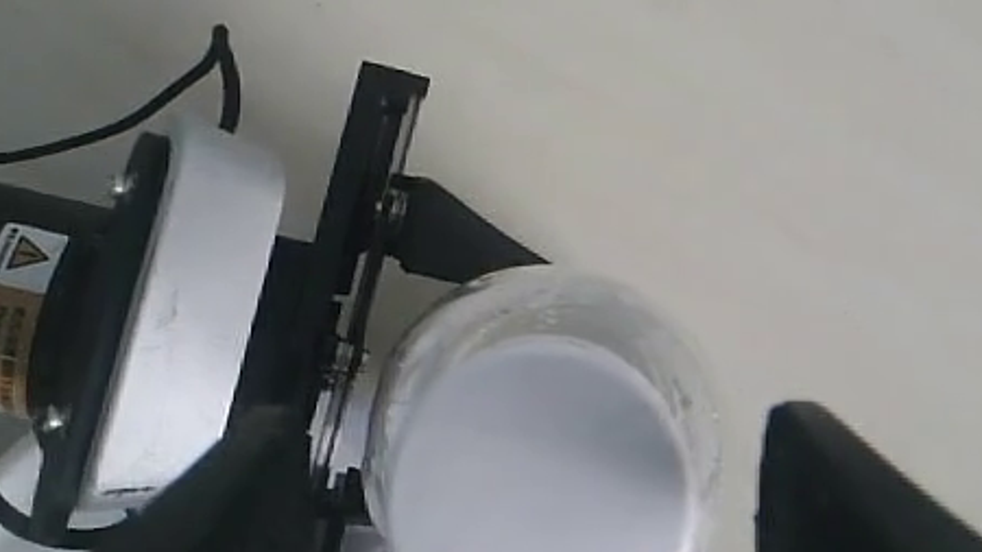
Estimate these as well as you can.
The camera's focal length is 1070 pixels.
Lining up the fingers on the cap at (535, 500) means moving them 0.1 centimetres left and 0.4 centimetres down.
The cap at (535, 500) has a depth from the camera of 12.4 centimetres.
